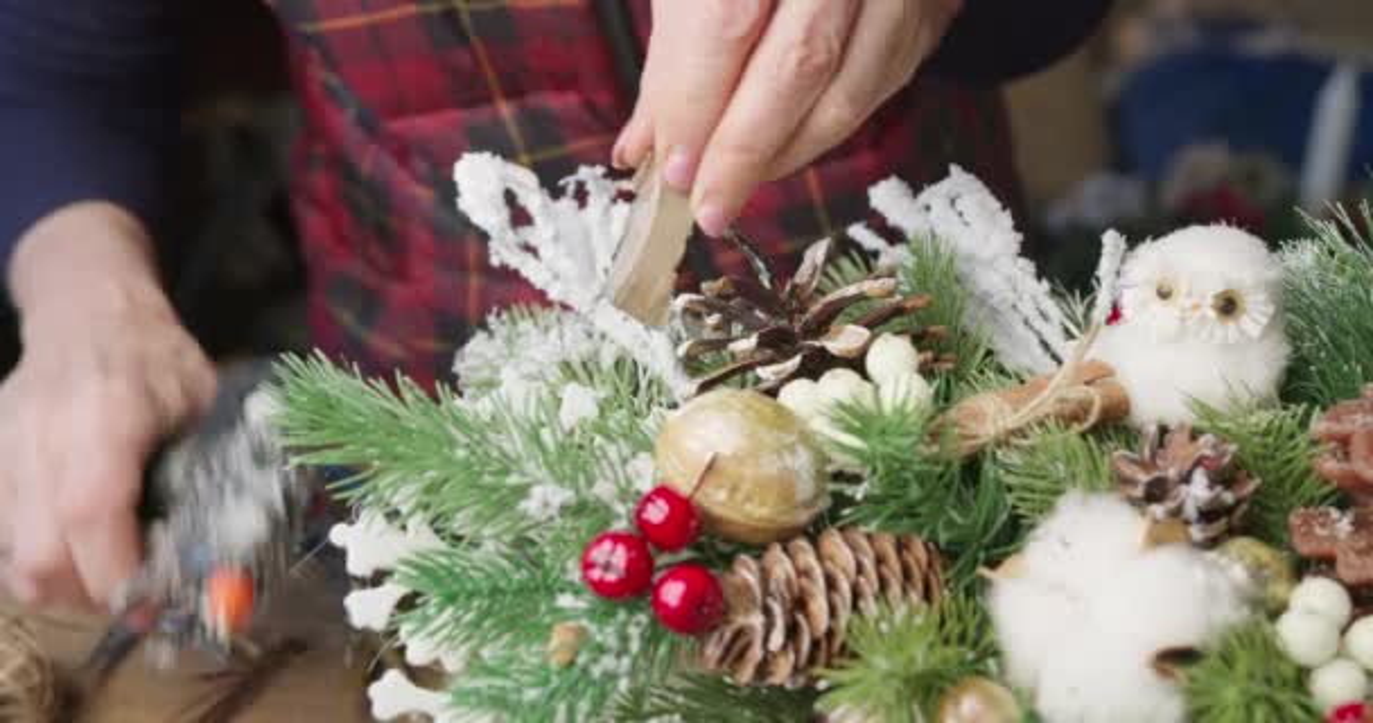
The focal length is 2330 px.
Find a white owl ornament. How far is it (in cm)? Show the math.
Position in the image: (1197, 324)
Opposite edges: (1139, 425), (1249, 233)
Span in the image = √((1249 - 1139)² + (425 - 233)²) = 221 px
Actual span ≈ 5.9 cm
Depth = focal length × actual span / span in the image = 2330 × 5.9 / 221 = 62.2 cm
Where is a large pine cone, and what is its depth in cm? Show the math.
Position in the image: (793, 321)
Opposite edges: (685, 328), (931, 301)
Span in the image = √((931 - 685)² + (328 - 301)²) = 247 px
Actual span ≈ 7.1 cm
Depth = focal length × actual span / span in the image = 2330 × 7.1 / 247 = 67.0 cm
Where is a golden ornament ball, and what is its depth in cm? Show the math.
Position in the image: (744, 466)
Opposite edges: (671, 416), (818, 514)
Span in the image = √((818 - 671)² + (514 - 416)²) = 177 px
Actual span ≈ 4.5 cm
Depth = focal length × actual span / span in the image = 2330 × 4.5 / 177 = 59.2 cm
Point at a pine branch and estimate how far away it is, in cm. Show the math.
Position in the image: (466, 448)
Opposite edges: (281, 421), (646, 448)
Span in the image = √((646 - 281)² + (448 - 421)²) = 366 px
Actual span ≈ 10.1 cm
Depth = focal length × actual span / span in the image = 2330 × 10.1 / 366 = 64.3 cm
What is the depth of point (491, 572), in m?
0.615
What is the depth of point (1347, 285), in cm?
68.9
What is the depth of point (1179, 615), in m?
0.563
